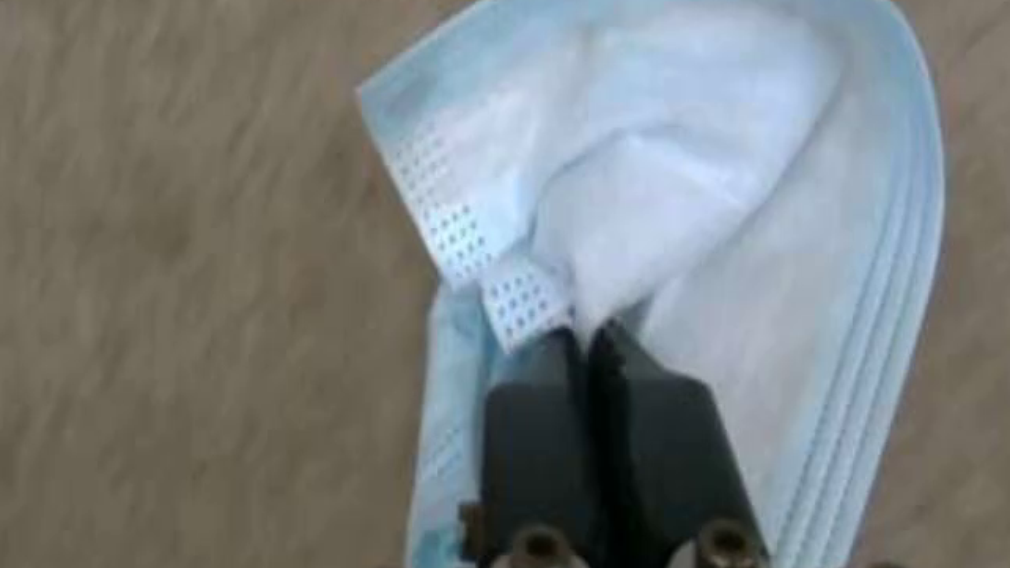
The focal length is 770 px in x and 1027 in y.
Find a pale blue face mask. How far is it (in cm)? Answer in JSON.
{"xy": [730, 70], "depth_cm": 15.2}
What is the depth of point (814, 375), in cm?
15.8
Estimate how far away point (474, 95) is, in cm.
15.6
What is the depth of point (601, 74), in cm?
15.3
